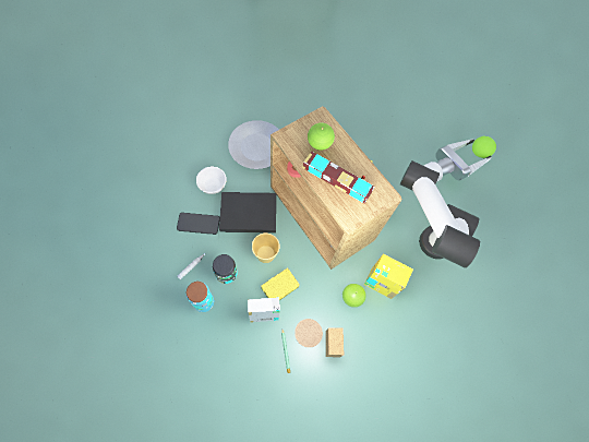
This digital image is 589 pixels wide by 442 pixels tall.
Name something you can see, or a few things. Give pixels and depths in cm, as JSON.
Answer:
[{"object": "box", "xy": [263, 309], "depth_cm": 122.6}, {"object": "sponge", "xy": [280, 285], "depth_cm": 139.8}, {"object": "jar", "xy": [225, 269], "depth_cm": 133.3}]

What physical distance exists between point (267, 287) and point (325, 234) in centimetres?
26.3

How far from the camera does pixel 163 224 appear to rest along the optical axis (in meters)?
1.488

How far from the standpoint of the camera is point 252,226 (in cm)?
147.3

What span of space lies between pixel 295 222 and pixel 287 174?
0.204 metres

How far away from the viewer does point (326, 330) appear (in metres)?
1.351

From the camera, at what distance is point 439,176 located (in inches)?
53.99

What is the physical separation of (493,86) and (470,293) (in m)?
0.908

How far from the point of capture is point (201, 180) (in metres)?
1.541

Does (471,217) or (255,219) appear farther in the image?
(255,219)

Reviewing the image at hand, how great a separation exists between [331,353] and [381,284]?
26.4cm

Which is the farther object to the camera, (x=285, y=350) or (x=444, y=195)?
(x=444, y=195)

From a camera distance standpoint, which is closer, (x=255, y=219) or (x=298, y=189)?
(x=298, y=189)

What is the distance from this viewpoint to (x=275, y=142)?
1.256 m

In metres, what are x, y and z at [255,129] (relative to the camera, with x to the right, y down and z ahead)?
(-0.151, -0.355, 1.646)

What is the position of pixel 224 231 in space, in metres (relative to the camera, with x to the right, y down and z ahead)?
(-0.246, 0.038, 1.487)

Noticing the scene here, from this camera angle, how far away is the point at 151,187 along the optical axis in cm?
153.9

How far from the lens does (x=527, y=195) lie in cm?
161.1
